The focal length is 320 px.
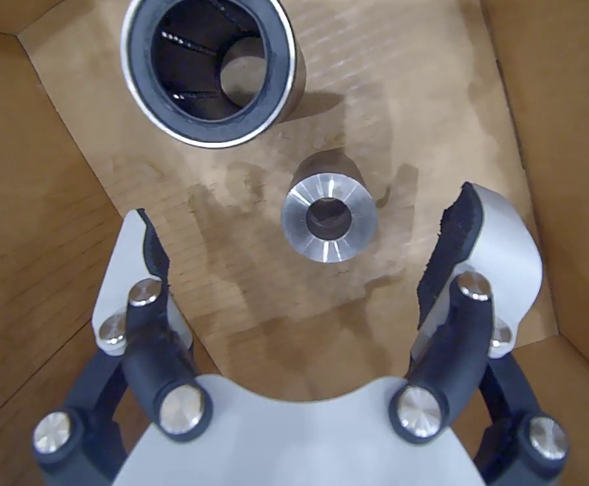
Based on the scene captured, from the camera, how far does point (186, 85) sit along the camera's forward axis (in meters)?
0.106

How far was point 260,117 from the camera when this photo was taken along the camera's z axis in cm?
8.8

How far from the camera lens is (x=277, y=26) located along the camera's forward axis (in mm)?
76

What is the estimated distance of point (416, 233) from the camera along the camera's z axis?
0.561 feet

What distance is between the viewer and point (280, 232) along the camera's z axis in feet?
0.587

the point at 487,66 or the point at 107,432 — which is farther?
the point at 487,66

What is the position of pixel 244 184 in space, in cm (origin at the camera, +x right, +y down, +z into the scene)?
(-2.8, -3.1, 16.9)

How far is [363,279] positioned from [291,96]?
12.4 centimetres

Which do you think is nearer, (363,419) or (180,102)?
(363,419)

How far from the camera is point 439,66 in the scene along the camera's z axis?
0.133 meters

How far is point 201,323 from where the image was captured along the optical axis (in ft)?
0.691

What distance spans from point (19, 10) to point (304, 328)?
222mm

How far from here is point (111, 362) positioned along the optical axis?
0.086 meters

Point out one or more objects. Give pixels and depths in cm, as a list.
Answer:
- small steel sleeve (330,226): 12.7 cm
- fatter linear bearing (208,58): 12.3 cm

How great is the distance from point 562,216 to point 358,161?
0.102m

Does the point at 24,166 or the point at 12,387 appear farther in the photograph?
the point at 24,166

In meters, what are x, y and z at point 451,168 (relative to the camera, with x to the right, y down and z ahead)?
(0.081, -0.038, 0.153)
